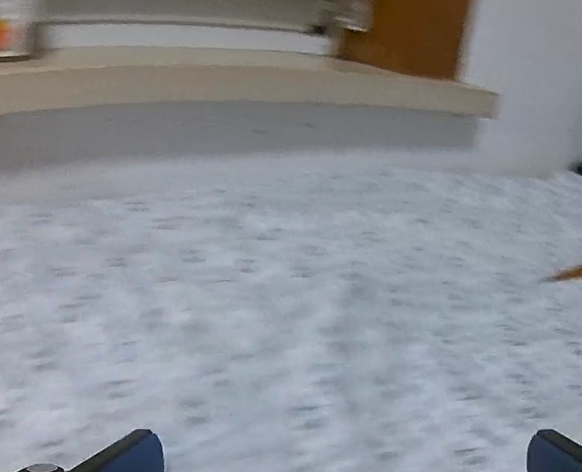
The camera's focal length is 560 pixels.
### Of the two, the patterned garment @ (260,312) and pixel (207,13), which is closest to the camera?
That would be the patterned garment @ (260,312).

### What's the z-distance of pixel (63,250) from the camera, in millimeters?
308 millimeters from the camera.

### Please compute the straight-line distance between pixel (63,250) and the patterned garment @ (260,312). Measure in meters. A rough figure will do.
They're about 0.13 meters apart.

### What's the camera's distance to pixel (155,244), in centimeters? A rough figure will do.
I'd say 33 centimeters.

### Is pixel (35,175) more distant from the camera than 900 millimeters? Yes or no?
No

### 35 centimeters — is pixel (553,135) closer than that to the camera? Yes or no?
No

